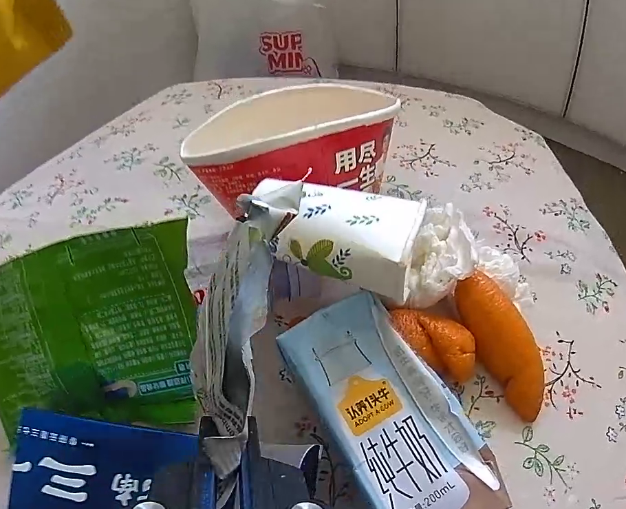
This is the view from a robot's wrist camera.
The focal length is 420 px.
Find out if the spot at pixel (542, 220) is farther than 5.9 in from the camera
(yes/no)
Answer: yes
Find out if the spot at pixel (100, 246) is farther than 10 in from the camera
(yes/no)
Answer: no
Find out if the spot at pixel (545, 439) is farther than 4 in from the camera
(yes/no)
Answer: yes
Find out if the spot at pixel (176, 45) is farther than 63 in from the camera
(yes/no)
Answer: no
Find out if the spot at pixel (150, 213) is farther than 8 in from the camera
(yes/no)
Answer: yes
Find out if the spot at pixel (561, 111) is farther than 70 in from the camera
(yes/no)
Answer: no
